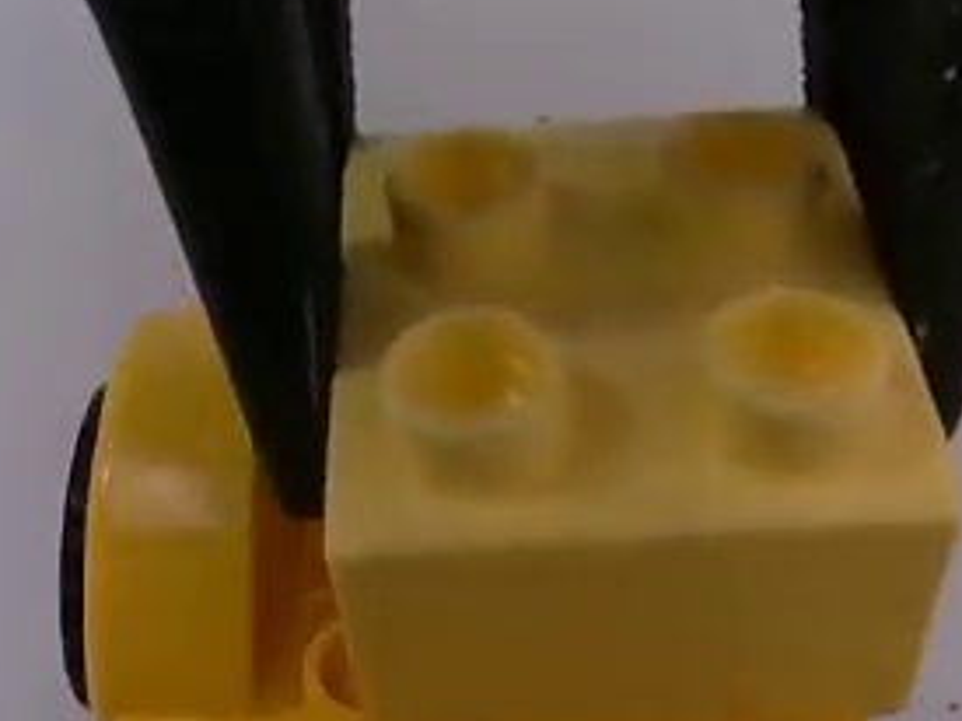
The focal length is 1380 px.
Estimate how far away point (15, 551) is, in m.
0.137
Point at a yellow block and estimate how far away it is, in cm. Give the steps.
Pixel: (641, 484)
Opposite edges: (330, 454), (933, 410)
Size in the image = sqrt((933 - 330)^2 + (454 - 410)^2) = 605 px
Real size ≈ 3.4 cm
Depth = focal length * real size / size in the image = 1380 * 3.4 / 605 = 7.8 cm
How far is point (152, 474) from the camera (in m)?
0.099
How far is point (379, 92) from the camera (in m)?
0.162
